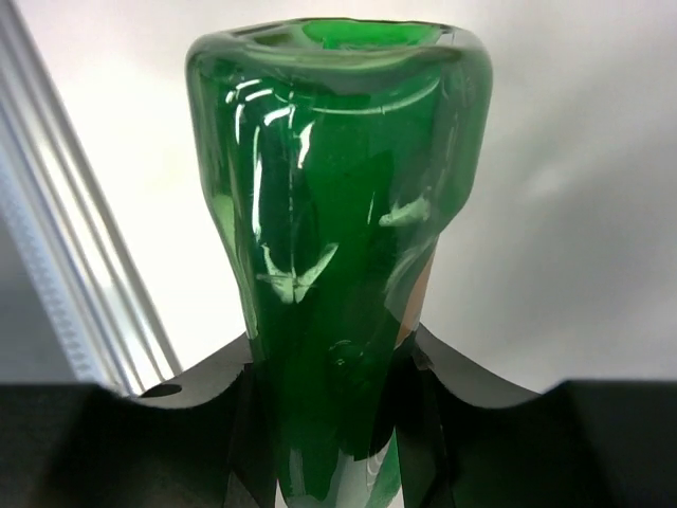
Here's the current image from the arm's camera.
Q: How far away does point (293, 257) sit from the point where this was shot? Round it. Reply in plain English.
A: Somewhere near 7 cm.
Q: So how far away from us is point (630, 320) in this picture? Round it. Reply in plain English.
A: Point (630, 320) sits about 18 cm away.
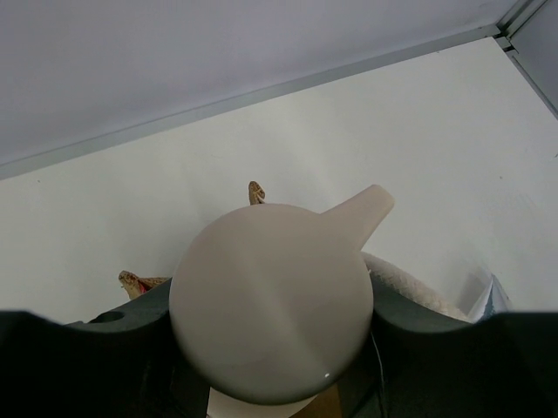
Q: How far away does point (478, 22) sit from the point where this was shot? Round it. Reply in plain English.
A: Somewhere near 55 cm.
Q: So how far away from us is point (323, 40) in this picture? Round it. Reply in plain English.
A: Point (323, 40) sits about 41 cm away.
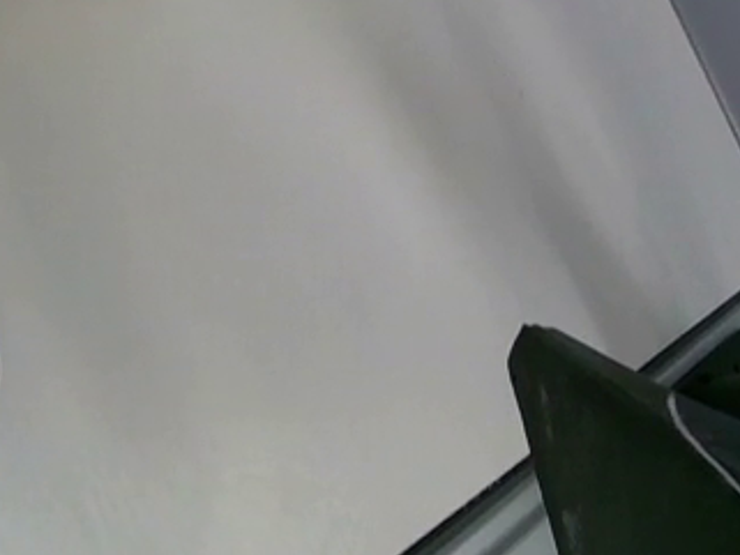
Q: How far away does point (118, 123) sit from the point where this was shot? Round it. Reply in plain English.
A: Somewhere near 38 cm.
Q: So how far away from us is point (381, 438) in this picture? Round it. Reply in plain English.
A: Point (381, 438) sits about 43 cm away.
